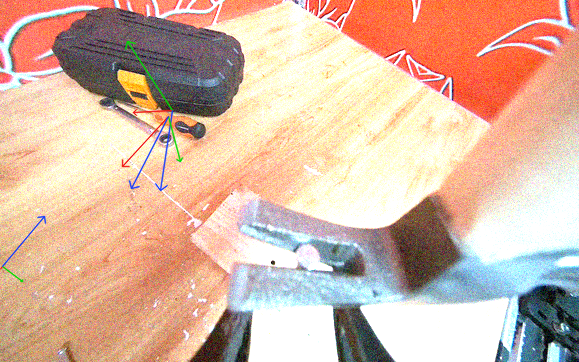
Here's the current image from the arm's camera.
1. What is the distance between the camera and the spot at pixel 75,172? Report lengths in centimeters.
26.4
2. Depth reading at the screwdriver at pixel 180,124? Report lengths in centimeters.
29.7
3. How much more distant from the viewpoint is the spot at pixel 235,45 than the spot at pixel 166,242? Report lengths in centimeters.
9.7
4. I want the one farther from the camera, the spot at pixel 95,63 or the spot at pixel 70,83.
spot at pixel 70,83
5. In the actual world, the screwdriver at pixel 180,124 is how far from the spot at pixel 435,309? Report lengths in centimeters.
40.3
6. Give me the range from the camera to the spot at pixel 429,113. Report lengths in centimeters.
42.6
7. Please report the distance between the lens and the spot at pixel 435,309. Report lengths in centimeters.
24.0
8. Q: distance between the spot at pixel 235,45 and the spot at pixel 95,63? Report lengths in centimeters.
19.4
